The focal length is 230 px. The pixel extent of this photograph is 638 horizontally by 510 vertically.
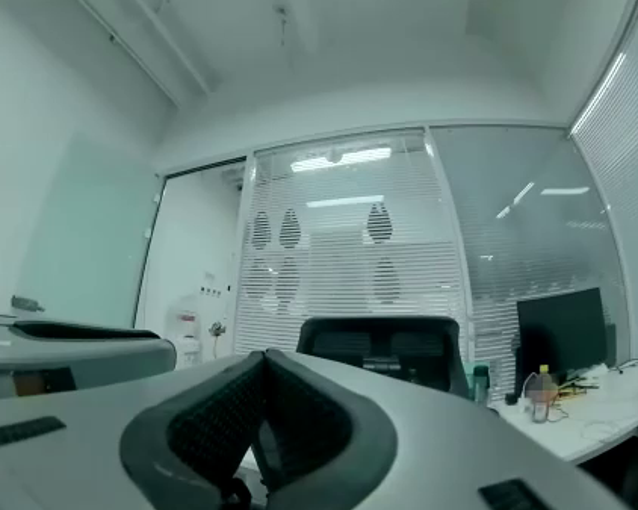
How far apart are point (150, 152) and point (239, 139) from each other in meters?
0.965

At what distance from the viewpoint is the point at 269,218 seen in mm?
1445

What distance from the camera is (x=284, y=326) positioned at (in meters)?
1.245

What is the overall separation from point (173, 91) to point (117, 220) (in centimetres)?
159.8

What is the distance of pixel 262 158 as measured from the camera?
1.574m

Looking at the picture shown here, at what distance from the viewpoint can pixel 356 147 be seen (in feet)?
4.803

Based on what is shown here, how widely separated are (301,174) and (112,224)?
1501mm

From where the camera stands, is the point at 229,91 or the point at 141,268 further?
the point at 229,91

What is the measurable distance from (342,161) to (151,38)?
7.738 ft

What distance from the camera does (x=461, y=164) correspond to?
130.4cm

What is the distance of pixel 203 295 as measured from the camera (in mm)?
2088

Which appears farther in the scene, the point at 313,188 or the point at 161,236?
the point at 161,236

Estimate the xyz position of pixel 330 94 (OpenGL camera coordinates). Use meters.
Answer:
(0.143, 1.265, -1.609)

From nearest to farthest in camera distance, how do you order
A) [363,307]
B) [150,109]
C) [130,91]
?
[363,307] < [130,91] < [150,109]

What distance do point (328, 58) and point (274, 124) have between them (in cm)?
94.4

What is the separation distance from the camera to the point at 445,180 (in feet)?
4.247

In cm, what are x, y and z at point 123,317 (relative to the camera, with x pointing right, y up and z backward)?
(-145.9, -51.5, -132.0)

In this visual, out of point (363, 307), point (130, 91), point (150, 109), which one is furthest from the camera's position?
point (150, 109)

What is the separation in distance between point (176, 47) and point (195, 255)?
2123 mm

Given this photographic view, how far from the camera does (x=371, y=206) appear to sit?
135.0 cm

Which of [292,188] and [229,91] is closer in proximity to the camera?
[292,188]

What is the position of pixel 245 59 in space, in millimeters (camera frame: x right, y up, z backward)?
(-652, 2014, -1799)

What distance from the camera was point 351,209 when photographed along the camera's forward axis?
1.366 m
